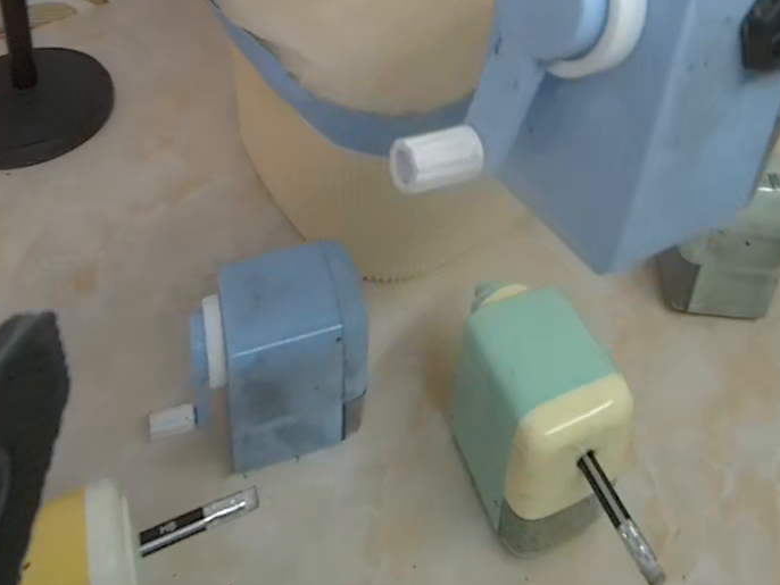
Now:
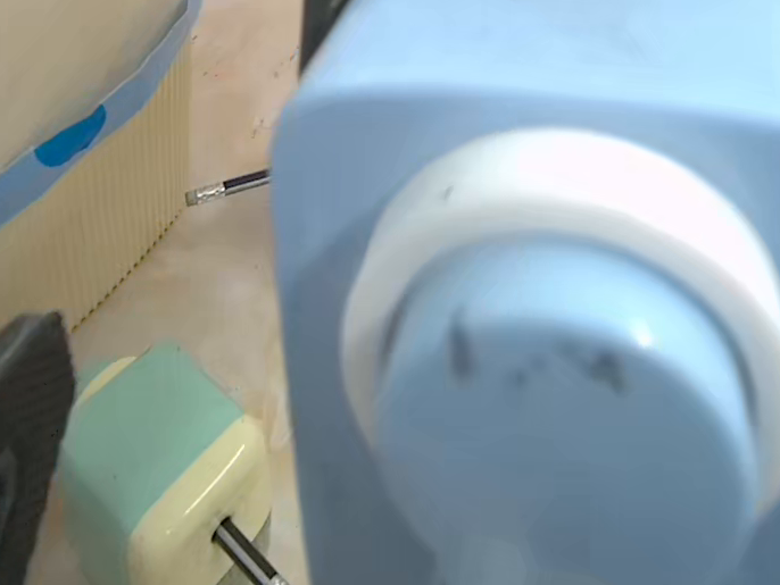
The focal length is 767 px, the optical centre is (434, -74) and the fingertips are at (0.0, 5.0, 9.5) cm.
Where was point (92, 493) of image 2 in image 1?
[489, 373]
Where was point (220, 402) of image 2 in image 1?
[598, 353]
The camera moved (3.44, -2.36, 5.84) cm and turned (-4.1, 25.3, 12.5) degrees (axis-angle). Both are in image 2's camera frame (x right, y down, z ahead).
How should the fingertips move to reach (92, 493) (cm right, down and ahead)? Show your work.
In image 1: (489, 373)
Lens distortion: small
Corrected for the turn = (489, 373) rotated by (4.1, -25.3, -12.5) degrees = (238, 333)
Shift in y = 333 − 493 = -160 px
Pixels from centre = 333 − (-74) = 407 px
Depth = (focal length × move down − pixels from centre × move ahead) / shift = (767 × (-2.36) − 407 × 5.84) / (-160) = (-1810.12 − 2376.88) / (-160) = -4187 / (-160) = 26.2 cm
Right of the camera ≈ -11.7 cm
Down from the camera ≈ 18.2 cm
From the fingertips = (right, down, depth) − fingertips = (-11.7, 18.2, 26.2) − (0.0, 5.0, 9.5) = (-11.7, 13.2, 16.7) cm
Would the fingertips close on that exact spot? no
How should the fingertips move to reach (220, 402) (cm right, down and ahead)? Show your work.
In image 1: (598, 353)
Lens distortion: small
Corrected for the turn = (598, 353) rotated by (4.1, -25.3, -12.5) degrees = (336, 270)
Shift in y = 270 − 402 = -132 px
Pixels from centre = 270 − (-74) = 344 px
Depth = (focal length × move down − pixels from centre × move ahead) / shift = (767 × (-2.36) − 344 × 5.84) / (-132) = (-1810.12 − 2008.96) / (-132) = -3819.08 / (-132) = 28.9 cm
Right of the camera ≈ -8.1 cm
Down from the camera ≈ 16.9 cm
From the fingertips = (right, down, depth) − fingertips = (-8.1, 16.9, 28.9) − (0.0, 5.0, 9.5) = (-8.1, 11.9, 19.4) cm
Would the fingertips close on that exact spot? no
